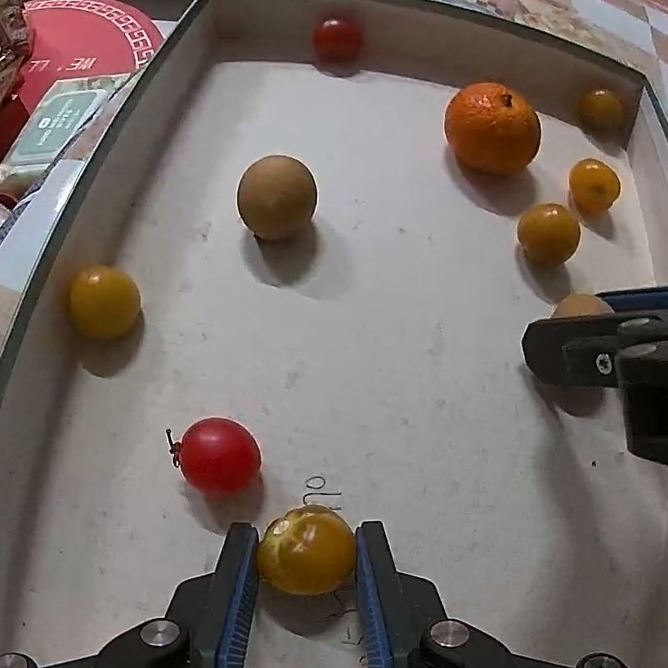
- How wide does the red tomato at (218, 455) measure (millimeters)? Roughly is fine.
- approximately 19 mm
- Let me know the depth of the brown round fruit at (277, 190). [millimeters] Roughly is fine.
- approximately 136 mm
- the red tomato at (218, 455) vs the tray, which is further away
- the tray
